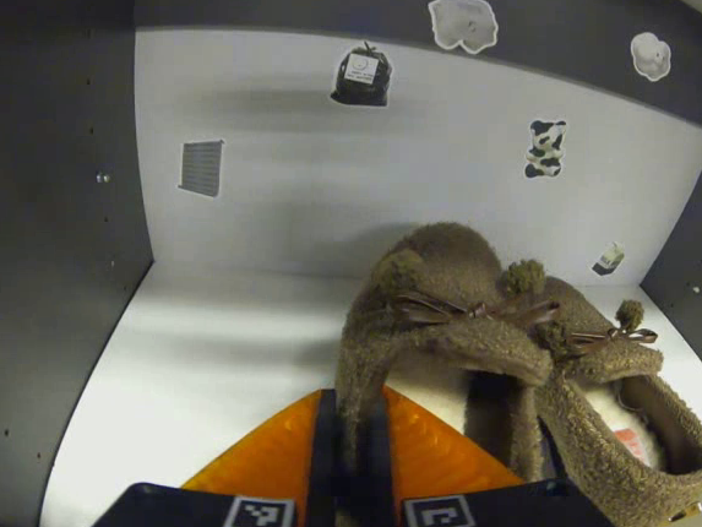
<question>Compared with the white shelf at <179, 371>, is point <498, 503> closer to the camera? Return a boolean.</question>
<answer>true</answer>
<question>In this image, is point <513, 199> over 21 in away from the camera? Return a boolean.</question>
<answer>false</answer>
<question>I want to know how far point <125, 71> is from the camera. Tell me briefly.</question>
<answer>Measured from the camera, point <125, 71> is 0.192 m away.</answer>
